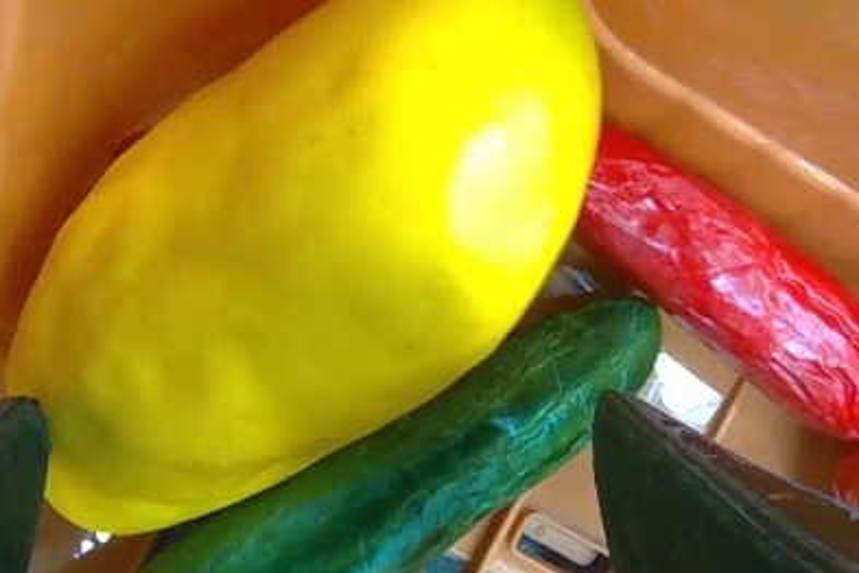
The real-world width of the glossy yellow oval plastic fruit @ (x=298, y=263) is close to 5.5 cm.
Taking its longest dimension, the glossy yellow oval plastic fruit @ (x=298, y=263) measures about 9.8 cm.
